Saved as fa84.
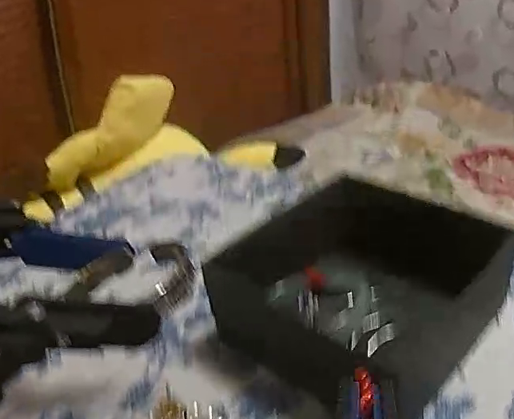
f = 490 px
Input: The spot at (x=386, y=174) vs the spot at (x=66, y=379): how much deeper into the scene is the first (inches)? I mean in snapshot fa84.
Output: The difference in camera distance, the spot at (x=386, y=174) minus the spot at (x=66, y=379), is 30.6 inches.
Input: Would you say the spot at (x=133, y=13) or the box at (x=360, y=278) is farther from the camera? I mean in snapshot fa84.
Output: From the camera's viewpoint, the farther of the spot at (x=133, y=13) and the box at (x=360, y=278) is the spot at (x=133, y=13).
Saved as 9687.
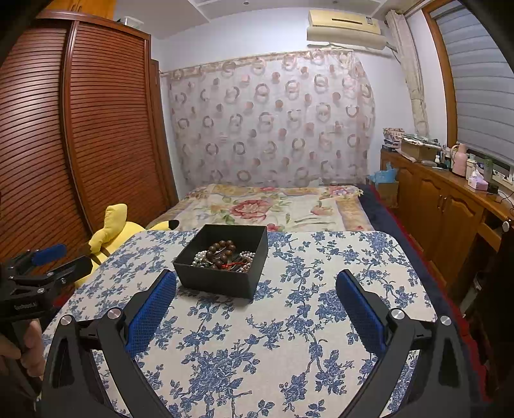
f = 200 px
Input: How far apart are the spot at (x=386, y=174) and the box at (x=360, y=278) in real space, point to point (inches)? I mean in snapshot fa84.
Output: A straight line from the spot at (x=386, y=174) to the box at (x=360, y=278) would be 30.8 inches long.
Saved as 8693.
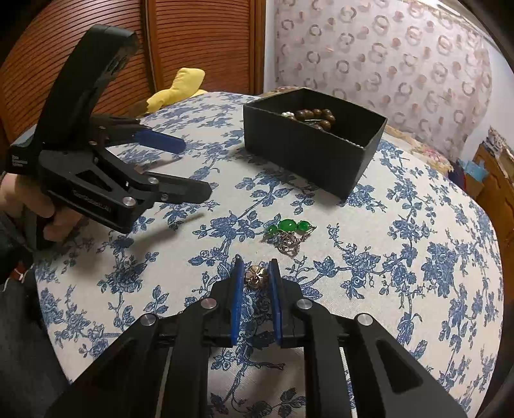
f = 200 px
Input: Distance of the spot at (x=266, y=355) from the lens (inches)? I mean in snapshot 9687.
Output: The camera is separated from the spot at (x=266, y=355) by 7.8 inches.
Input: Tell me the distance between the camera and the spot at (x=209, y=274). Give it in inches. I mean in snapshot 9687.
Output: Relative to the camera, the spot at (x=209, y=274) sits at a depth of 10.9 inches.
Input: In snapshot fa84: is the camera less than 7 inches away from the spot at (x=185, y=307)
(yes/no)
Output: no
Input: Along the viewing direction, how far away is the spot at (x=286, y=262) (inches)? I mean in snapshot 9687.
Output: Measured from the camera, the spot at (x=286, y=262) is 13.9 inches away.
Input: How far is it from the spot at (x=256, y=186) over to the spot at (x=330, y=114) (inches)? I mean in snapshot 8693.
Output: The distance from the spot at (x=256, y=186) to the spot at (x=330, y=114) is 5.3 inches.
